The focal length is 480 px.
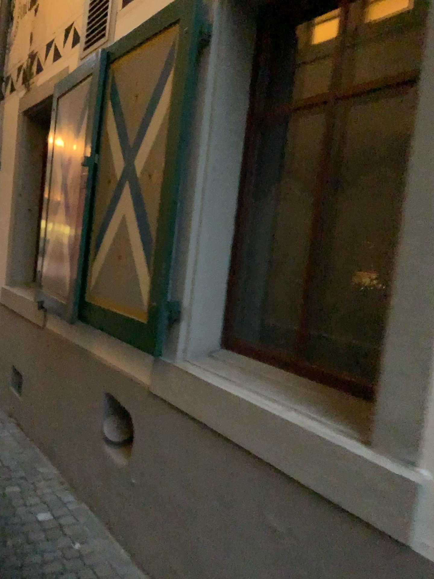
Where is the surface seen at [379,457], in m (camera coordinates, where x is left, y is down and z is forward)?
(-0.40, 0.42, 1.17)

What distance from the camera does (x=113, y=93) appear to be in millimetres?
2521

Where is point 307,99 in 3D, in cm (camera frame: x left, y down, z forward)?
(-36, -72, 189)

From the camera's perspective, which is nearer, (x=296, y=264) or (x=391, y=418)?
(x=391, y=418)

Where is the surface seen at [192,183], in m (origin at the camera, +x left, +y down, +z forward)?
(0.10, -0.41, 1.96)

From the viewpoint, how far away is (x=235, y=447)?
1.62 m

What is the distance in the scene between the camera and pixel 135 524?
2131 millimetres

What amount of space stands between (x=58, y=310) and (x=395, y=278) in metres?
2.33

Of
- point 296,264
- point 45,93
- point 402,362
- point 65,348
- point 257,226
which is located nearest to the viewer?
point 402,362

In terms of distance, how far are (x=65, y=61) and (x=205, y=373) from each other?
265 cm

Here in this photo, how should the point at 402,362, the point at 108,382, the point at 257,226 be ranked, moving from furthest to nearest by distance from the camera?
the point at 108,382
the point at 257,226
the point at 402,362

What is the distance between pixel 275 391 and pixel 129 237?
106 centimetres

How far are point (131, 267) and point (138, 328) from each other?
0.96 feet

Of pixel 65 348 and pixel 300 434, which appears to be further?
pixel 65 348

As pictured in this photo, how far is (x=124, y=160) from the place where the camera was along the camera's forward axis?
7.66 ft

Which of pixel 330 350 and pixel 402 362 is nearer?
pixel 402 362

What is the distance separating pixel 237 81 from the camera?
2014 mm

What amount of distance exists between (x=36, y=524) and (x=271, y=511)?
1430 millimetres

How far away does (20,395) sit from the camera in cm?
380

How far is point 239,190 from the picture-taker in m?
2.13

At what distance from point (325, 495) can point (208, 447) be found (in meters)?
0.55

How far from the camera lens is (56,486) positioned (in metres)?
2.71

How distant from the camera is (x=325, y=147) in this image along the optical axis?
5.75 ft
